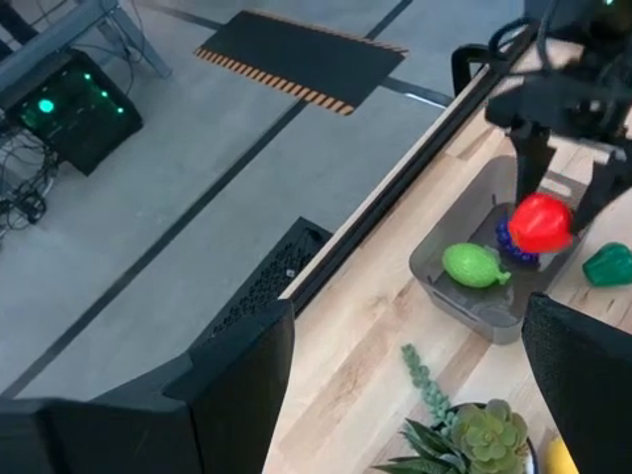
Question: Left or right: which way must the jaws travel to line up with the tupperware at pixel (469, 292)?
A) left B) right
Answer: B

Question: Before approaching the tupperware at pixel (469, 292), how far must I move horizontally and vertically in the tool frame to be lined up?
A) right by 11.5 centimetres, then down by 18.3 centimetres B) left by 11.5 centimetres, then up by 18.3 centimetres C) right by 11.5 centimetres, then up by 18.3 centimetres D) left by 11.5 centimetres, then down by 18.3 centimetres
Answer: A

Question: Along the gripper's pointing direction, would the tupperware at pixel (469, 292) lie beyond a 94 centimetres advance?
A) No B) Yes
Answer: A

